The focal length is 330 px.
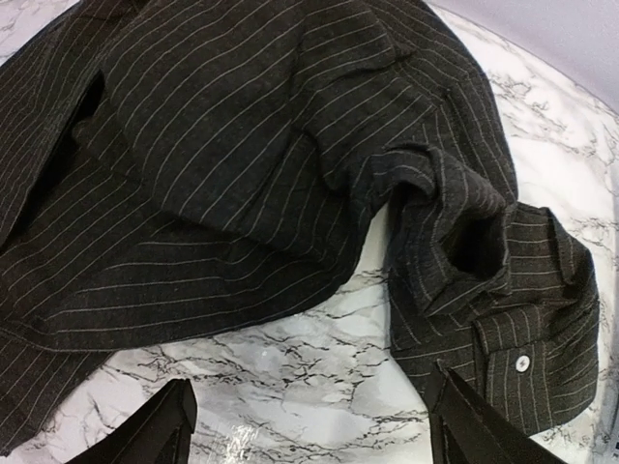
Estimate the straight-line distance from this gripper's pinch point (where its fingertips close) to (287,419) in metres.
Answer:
0.103

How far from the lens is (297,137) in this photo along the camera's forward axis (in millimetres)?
196

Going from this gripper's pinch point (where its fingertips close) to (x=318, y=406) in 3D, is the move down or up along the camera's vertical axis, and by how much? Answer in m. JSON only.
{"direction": "down", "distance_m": 0.054}

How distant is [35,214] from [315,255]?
0.673 ft

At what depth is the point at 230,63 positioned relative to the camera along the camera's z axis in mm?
165

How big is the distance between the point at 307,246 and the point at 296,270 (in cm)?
1.7

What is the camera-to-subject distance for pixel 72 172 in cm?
20.0

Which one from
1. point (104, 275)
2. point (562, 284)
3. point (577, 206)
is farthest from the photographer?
point (577, 206)

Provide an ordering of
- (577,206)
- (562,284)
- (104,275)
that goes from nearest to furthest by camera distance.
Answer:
(104,275) < (562,284) < (577,206)

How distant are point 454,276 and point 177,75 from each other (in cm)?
18.0

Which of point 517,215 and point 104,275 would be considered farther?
point 517,215

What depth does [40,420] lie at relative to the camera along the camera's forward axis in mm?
153

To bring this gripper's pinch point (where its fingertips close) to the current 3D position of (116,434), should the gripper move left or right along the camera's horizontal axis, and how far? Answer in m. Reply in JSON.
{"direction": "left", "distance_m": 0.044}

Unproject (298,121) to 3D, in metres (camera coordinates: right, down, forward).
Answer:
(-0.002, -0.066, 0.196)

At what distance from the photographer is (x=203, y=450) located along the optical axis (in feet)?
0.546

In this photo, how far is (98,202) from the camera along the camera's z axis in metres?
0.195

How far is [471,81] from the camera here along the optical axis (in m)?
0.218

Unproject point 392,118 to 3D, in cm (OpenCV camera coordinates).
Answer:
(6.1, -7.4, 21.0)

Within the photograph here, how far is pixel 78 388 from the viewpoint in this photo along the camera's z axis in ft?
0.555

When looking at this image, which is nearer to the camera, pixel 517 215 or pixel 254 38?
pixel 254 38

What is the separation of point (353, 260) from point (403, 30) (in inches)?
7.47

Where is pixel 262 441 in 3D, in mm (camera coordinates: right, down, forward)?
(-23, 127, 171)

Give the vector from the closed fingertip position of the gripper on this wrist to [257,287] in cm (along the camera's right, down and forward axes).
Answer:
(-2.6, -1.9, 9.3)

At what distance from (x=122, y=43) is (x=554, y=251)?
0.324m

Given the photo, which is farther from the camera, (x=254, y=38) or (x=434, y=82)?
(x=434, y=82)

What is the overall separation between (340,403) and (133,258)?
0.482 ft

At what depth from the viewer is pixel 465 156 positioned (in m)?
0.209
